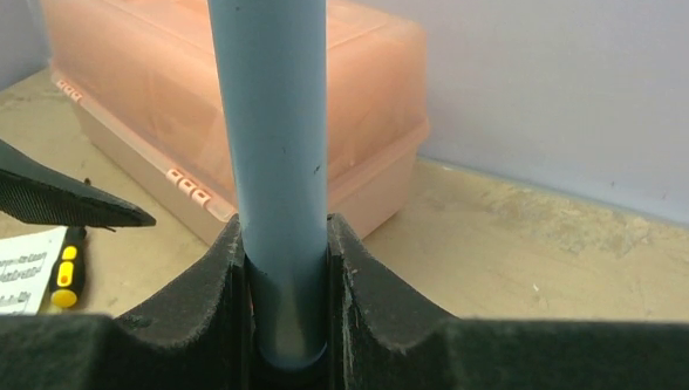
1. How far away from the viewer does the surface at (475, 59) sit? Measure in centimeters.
roughly 56.4 cm
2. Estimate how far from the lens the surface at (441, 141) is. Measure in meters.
roughly 0.640 m
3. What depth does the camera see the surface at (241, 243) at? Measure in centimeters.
roughly 11.5 cm
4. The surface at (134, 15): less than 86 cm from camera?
yes
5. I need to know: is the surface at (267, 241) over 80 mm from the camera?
yes
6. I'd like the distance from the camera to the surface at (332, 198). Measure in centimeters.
roughly 40.3 cm
